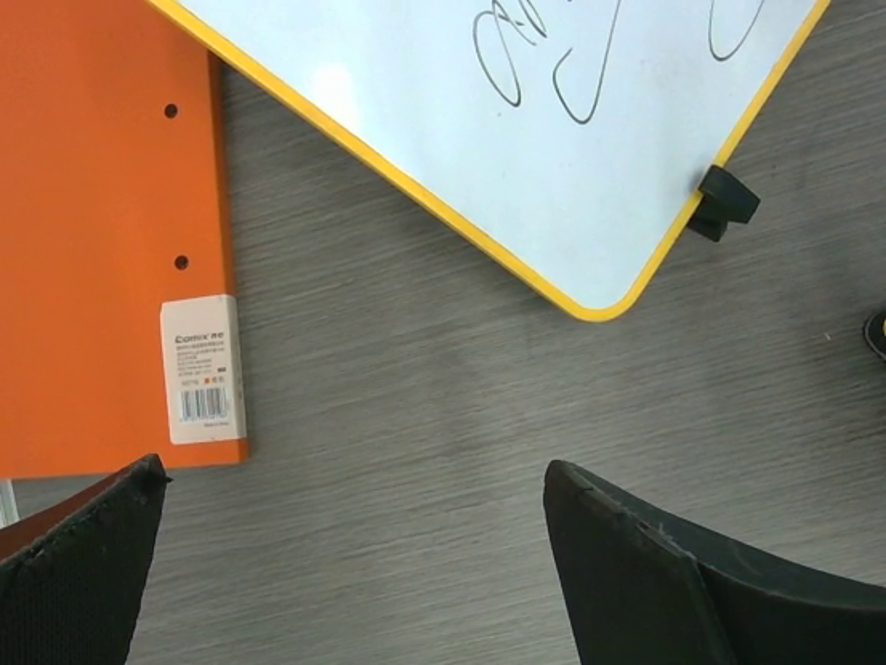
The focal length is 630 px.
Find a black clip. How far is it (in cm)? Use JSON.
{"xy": [728, 201], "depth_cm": 28.9}
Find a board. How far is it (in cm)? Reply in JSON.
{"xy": [556, 127], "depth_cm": 27.5}
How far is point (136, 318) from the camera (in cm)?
35.6
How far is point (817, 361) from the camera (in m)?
0.322
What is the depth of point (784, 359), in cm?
32.4
